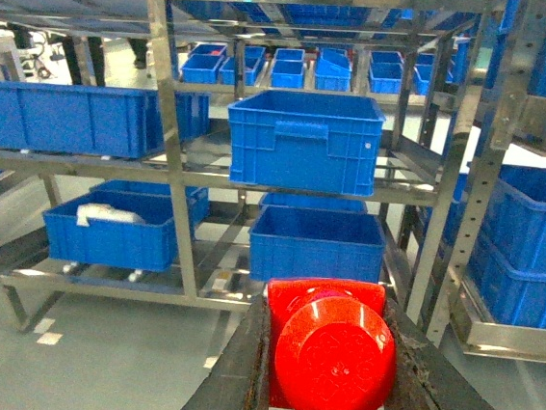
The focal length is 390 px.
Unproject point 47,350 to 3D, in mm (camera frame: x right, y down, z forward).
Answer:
(-765, 496, 1312)

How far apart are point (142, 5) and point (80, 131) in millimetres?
355

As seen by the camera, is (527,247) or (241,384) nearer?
(241,384)

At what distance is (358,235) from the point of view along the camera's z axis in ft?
4.76

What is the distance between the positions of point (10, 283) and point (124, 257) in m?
0.37

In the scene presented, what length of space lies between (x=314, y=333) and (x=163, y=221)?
1518mm

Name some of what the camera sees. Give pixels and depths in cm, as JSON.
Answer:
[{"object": "glossy red block", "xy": [330, 355], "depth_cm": 7.4}]

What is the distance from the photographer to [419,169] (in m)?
1.19

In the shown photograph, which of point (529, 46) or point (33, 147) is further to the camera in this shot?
point (33, 147)

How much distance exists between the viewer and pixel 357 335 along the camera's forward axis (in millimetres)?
75

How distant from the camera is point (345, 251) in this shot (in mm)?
1156

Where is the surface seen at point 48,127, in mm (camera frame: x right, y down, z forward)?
(-589, -201, 1043)

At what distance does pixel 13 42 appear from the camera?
1607mm

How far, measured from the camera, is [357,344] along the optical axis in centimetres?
7.4

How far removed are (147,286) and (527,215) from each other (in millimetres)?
1059

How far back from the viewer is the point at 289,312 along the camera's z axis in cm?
8.7

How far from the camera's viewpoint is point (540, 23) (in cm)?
75.0

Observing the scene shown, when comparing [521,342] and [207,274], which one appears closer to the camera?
[521,342]
